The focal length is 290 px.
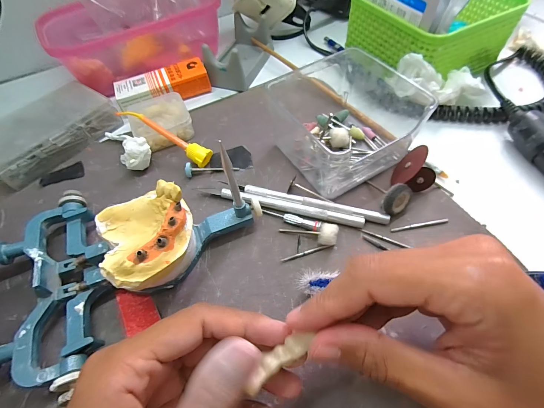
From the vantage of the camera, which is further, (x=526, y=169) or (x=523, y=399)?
(x=526, y=169)

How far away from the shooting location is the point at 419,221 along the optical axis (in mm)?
221

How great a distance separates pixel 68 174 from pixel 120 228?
130 millimetres

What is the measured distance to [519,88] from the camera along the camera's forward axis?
303mm

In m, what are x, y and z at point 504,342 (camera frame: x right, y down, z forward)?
(0.081, 0.048, 0.100)

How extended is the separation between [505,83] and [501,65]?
3.7cm

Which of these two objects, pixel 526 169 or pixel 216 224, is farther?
pixel 526 169

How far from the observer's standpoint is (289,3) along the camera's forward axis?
0.341 m

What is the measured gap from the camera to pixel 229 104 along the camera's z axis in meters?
0.318

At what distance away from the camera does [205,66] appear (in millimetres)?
319

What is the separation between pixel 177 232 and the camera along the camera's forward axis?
0.172 metres

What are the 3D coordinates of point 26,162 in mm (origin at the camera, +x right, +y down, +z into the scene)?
(-216, -36, 252)

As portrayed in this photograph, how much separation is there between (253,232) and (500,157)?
0.229 meters

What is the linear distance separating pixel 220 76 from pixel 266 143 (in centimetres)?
11.0

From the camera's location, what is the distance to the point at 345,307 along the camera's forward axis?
11.9 cm

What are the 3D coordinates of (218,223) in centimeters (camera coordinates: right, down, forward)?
(-3.9, 1.4, 21.0)

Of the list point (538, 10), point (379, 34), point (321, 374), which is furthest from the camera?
point (538, 10)

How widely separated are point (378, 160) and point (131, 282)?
0.204 metres

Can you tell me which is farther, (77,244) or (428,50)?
(428,50)

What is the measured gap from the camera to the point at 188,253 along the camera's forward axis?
0.187 m

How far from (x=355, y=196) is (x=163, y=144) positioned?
0.617 ft

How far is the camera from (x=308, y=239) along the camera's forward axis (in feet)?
0.711

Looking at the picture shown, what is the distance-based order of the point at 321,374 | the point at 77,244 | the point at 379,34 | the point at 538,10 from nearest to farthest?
1. the point at 321,374
2. the point at 77,244
3. the point at 379,34
4. the point at 538,10
